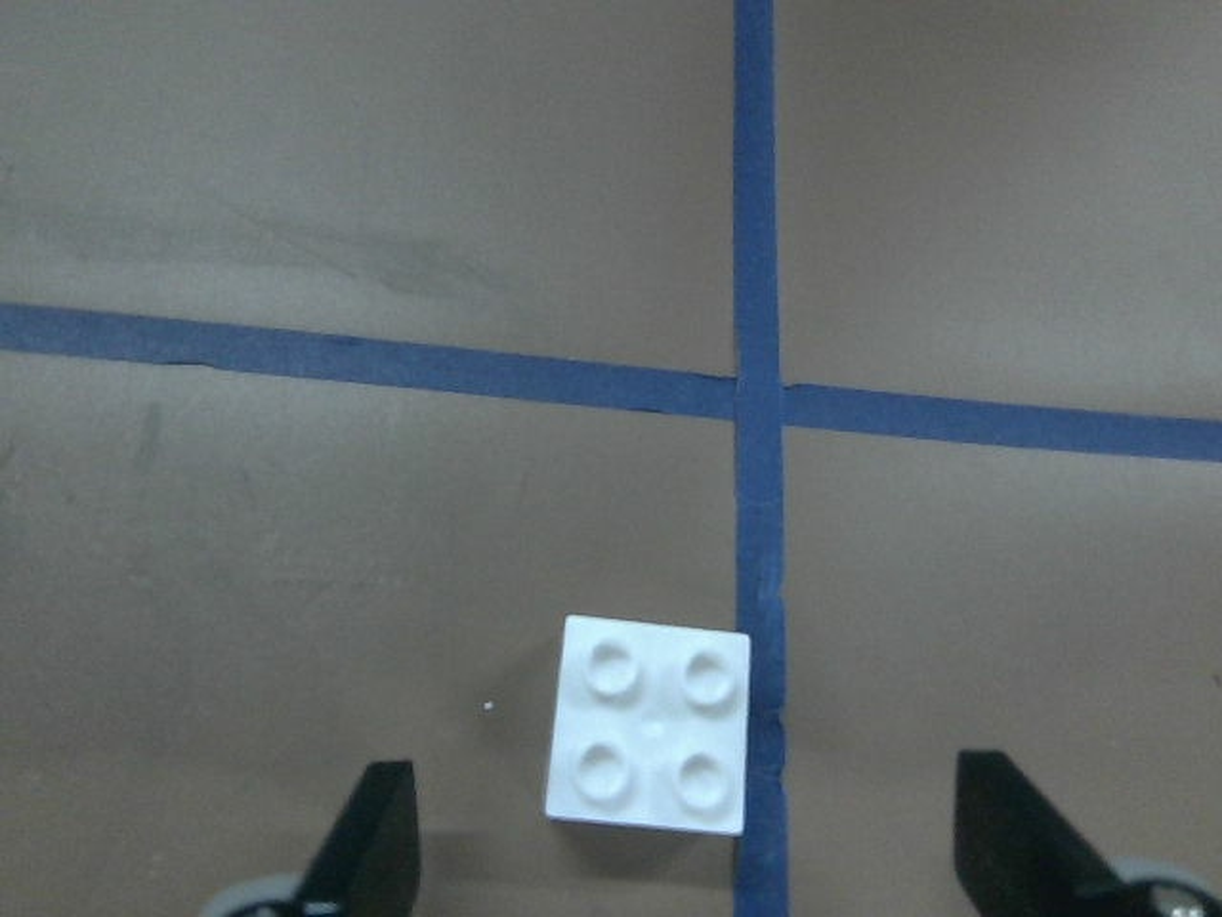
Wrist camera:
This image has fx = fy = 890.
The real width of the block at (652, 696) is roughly 3.2 centimeters.
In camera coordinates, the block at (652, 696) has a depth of 14.7 centimeters.
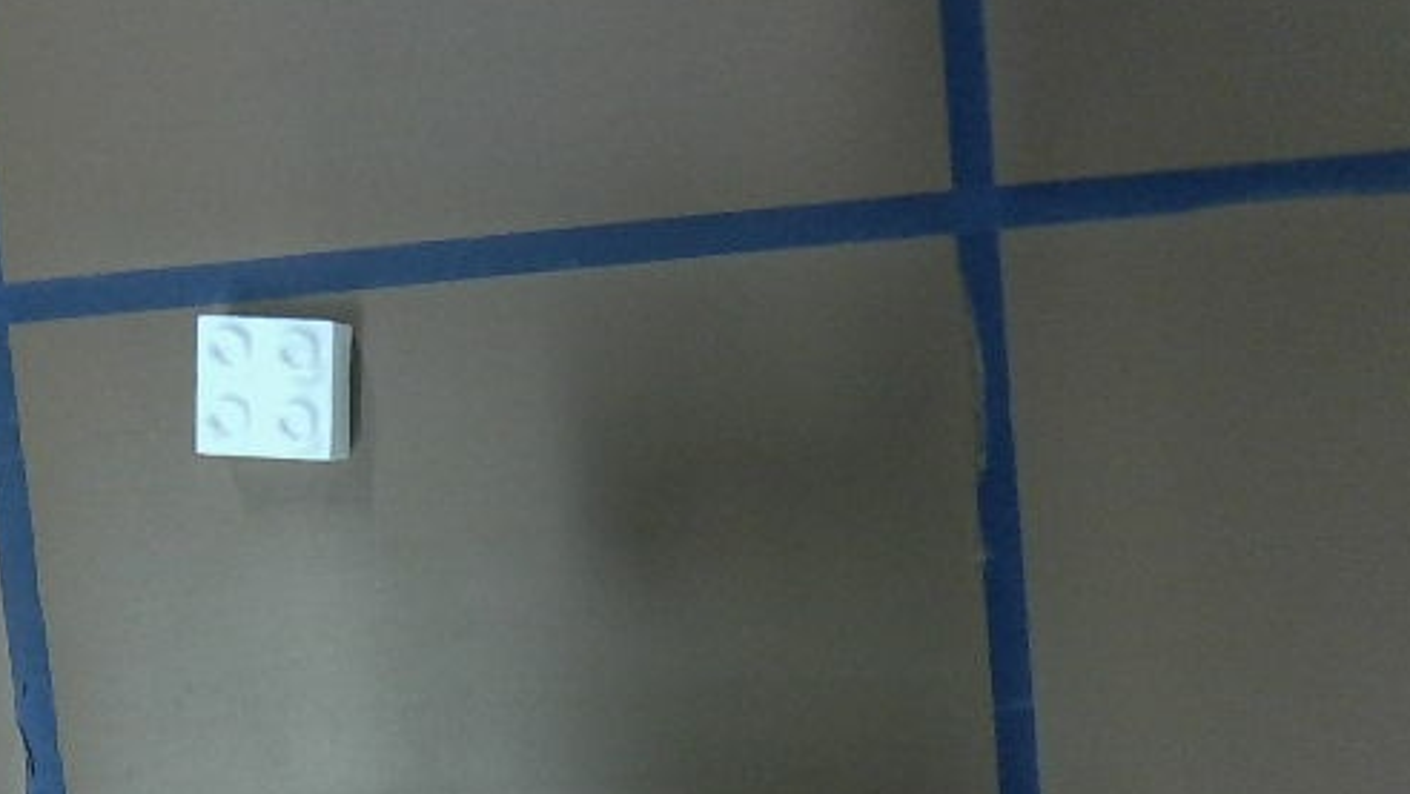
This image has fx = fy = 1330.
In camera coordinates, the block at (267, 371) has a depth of 30.6 centimeters.
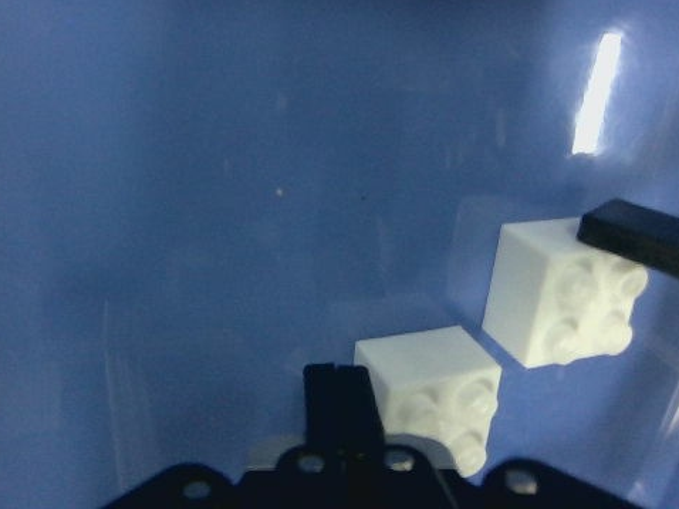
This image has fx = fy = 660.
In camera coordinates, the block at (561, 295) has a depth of 16.9 centimeters.
